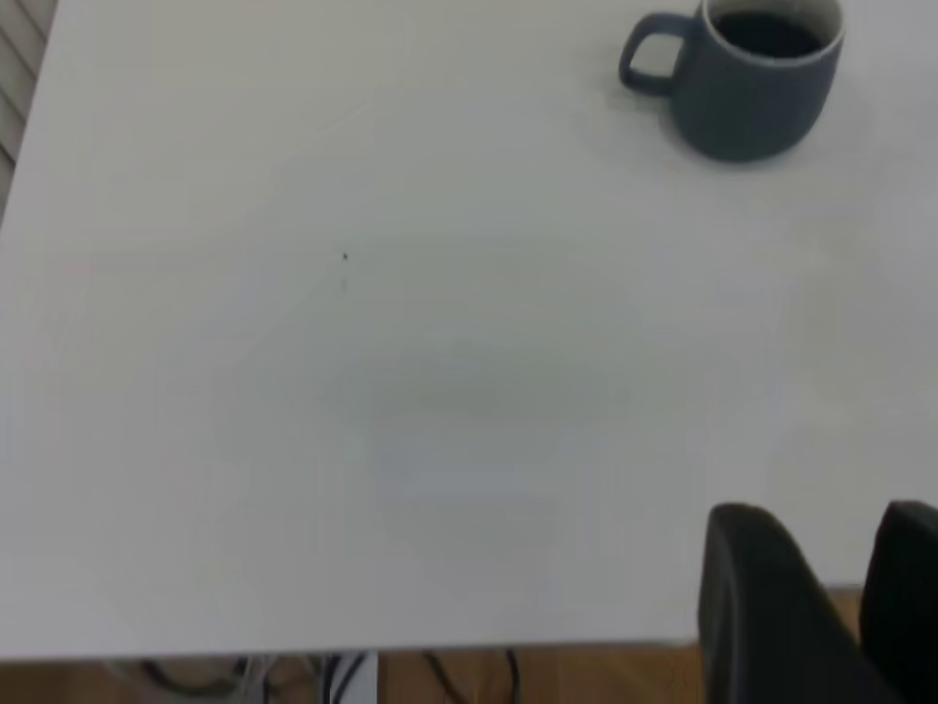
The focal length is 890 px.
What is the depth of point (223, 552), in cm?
48.2
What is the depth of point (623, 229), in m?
0.566
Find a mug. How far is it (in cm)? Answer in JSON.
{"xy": [740, 81], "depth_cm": 51.4}
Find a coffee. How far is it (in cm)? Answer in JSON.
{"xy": [768, 34], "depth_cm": 56.8}
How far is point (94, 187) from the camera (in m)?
0.588
